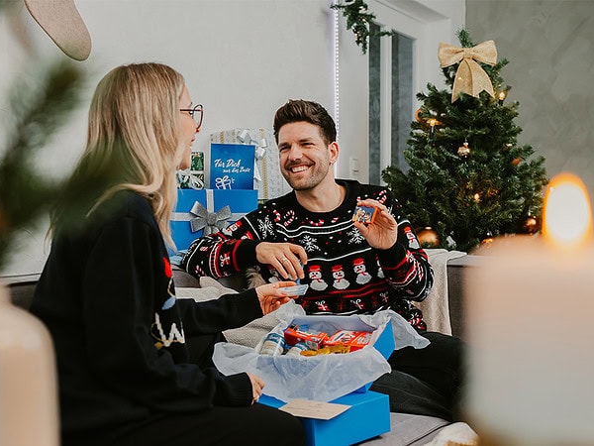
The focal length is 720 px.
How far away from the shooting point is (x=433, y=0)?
437 centimetres

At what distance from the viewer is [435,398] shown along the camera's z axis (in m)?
1.89

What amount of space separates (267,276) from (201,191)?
0.40 metres

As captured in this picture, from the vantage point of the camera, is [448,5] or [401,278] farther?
[448,5]

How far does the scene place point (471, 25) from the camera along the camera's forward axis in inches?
187

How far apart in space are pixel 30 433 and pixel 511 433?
18 cm

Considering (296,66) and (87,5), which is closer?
(87,5)

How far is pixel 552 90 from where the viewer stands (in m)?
4.42

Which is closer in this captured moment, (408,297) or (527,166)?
(408,297)

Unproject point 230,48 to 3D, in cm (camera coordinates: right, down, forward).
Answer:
(-27, -70, 289)

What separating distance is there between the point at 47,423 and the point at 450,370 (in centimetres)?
178

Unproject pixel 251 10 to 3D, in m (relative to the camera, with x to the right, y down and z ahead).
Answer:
(-0.19, -0.88, 3.00)

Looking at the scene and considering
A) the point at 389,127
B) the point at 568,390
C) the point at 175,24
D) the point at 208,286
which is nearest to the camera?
the point at 568,390

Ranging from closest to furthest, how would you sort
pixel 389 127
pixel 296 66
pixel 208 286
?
pixel 208 286 → pixel 296 66 → pixel 389 127

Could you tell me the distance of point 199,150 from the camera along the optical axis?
272 centimetres

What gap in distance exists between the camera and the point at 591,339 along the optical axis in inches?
8.0

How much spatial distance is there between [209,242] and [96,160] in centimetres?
186

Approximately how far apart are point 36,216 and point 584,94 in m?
4.50

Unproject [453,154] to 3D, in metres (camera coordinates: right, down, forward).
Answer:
(0.72, -0.32, 3.37)

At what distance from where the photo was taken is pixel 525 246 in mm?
222

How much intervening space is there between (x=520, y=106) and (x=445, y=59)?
1330mm

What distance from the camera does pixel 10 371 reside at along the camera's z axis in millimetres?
277

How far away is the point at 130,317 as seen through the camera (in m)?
1.04
